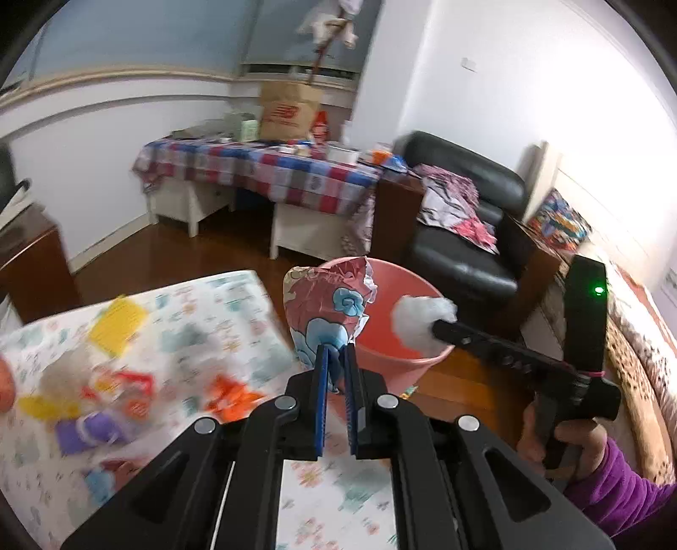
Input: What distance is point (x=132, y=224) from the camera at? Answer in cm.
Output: 116.5 cm
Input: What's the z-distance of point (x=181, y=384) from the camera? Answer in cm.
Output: 23.0 cm
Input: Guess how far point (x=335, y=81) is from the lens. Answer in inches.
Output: 51.0 in
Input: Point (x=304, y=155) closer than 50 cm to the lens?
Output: Nope
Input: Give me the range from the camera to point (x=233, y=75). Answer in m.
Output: 1.321 m
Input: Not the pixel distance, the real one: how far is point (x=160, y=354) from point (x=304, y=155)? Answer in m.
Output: 1.052 m
